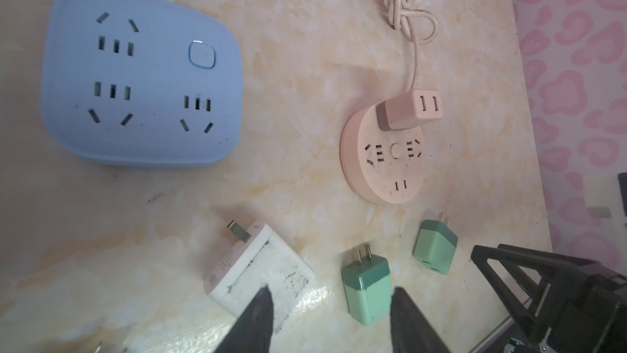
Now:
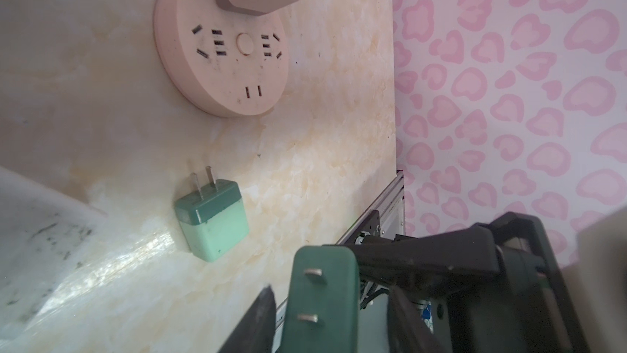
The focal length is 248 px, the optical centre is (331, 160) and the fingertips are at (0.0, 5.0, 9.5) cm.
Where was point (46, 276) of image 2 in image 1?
[287, 305]
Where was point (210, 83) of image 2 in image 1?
[374, 182]
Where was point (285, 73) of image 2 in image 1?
[424, 167]
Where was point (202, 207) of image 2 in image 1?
[364, 275]
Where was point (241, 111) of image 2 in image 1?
[392, 201]
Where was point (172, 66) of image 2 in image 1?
[350, 171]
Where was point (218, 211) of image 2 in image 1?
[374, 281]
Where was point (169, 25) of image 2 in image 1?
[351, 146]
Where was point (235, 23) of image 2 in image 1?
[390, 137]
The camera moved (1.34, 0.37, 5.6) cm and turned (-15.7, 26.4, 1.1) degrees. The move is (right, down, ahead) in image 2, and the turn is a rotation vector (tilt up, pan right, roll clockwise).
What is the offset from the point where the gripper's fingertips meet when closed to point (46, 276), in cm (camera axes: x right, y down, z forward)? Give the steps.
Same point in image 1: (287, 305)
Lens distortion: small
With the camera's turn undone = (287, 305) rotated by (15.7, -26.4, -1.1) degrees = (165, 245)
Shift in x = 165 - 46 = 119 px
Pixels from centre = 165 - 331 = -166 px
Depth = (focal length × move right - pixels from centre × move ahead) / shift = (248 × 1.34 - (-166) × 5.6) / 119 = (332.32 - (-929.6)) / 119 = 1261.92 / 119 = 10.6 cm
Right of the camera ≈ -12.3 cm
Down from the camera ≈ 4.7 cm
Offset = (right, down, depth) - fingertips = (-12.3, 4.7, 10.6) - (0.0, 5.0, 9.5) = (-12.3, -0.3, 1.1) cm
If I closed now, would that point be between the fingertips? no
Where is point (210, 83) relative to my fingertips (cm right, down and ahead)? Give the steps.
Same point in image 1: (374, 182)
Lens distortion: small
With the camera's turn undone = (374, 182) rotated by (15.7, -26.4, -1.1) degrees = (256, 112)
Shift in x = 256 - 210 = 46 px
Pixels from centre = 256 - 331 = -75 px
Depth = (focal length × move right - pixels from centre × move ahead) / shift = (248 × 1.34 - (-75) × 5.6) / 46 = (332.32 - (-420)) / 46 = 752.32 / 46 = 16.4 cm
Right of the camera ≈ -7.9 cm
Down from the camera ≈ -4.7 cm
Offset = (right, down, depth) - fingertips = (-7.9, -4.7, 16.4) - (0.0, 5.0, 9.5) = (-7.9, -9.7, 6.9) cm
If I closed now, would that point be between the fingertips? no
